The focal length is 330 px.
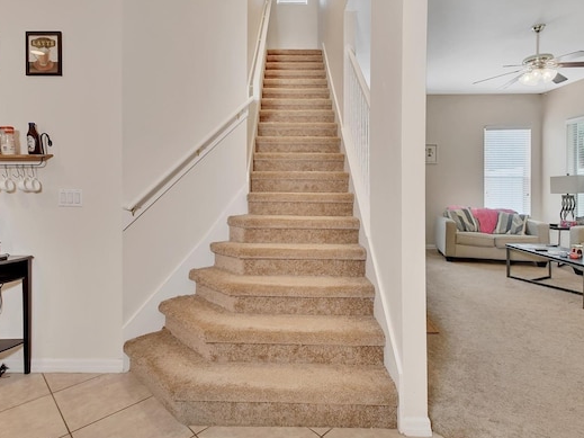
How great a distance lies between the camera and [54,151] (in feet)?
6.99

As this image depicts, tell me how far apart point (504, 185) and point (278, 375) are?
20.4 feet

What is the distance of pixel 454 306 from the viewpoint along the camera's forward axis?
3267 millimetres

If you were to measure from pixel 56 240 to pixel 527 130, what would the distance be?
24.1 ft

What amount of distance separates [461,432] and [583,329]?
6.52 ft

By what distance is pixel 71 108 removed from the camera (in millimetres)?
2122

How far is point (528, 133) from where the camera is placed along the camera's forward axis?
617 cm

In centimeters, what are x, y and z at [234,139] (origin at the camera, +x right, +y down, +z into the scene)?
(-51, -71, 292)

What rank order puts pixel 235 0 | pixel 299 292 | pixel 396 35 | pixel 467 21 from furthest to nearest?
pixel 467 21
pixel 235 0
pixel 299 292
pixel 396 35

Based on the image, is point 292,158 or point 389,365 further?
point 292,158

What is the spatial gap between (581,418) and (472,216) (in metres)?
4.23

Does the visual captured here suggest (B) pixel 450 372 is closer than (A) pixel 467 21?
Yes

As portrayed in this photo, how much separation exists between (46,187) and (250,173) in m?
1.54

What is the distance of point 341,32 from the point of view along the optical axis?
361cm

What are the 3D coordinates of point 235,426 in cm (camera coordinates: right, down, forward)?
(-28, 101, 163)

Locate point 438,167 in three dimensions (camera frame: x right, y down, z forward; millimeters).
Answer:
(2753, -978, 6265)

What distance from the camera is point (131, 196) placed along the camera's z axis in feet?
7.18

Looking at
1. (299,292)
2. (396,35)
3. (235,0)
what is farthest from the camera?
(235,0)

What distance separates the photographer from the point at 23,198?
83.8 inches

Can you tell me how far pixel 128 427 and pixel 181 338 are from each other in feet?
1.77

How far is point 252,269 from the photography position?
2293 mm

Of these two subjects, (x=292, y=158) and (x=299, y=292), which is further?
(x=292, y=158)

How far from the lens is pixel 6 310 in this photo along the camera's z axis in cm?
218
